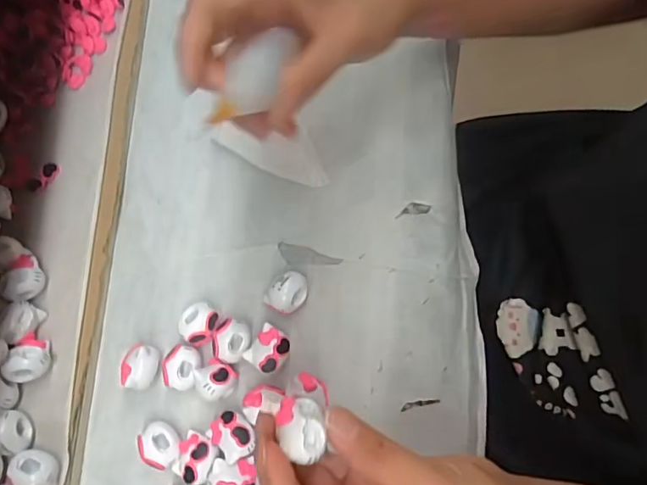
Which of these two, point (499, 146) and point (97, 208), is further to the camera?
point (499, 146)

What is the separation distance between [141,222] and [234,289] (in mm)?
76

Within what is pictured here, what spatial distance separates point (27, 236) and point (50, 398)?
10.1 cm

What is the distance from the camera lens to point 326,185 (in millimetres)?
320

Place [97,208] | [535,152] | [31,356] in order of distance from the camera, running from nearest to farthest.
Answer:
[31,356], [97,208], [535,152]

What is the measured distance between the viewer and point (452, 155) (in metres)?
0.335

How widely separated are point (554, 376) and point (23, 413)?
31.8cm

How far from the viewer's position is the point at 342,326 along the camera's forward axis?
30.3 centimetres

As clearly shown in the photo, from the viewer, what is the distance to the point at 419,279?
0.310 m

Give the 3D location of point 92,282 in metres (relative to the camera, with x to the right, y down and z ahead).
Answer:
(-0.141, 0.025, 0.293)

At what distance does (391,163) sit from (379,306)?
93 millimetres

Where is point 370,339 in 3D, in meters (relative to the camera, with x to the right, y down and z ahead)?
(0.028, 0.058, 0.302)

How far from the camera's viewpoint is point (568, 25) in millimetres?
347

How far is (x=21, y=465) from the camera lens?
0.255 metres

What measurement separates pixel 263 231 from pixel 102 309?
0.362 ft

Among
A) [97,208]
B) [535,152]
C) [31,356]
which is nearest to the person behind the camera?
[31,356]

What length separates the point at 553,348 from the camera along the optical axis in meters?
0.332

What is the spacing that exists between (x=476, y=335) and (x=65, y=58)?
1.047 ft

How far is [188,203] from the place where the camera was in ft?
1.041

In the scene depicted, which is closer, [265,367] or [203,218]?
[265,367]

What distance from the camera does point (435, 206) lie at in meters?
0.321

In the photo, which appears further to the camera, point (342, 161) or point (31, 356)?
point (342, 161)

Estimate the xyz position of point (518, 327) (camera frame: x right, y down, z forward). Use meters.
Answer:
(0.131, 0.058, 0.349)
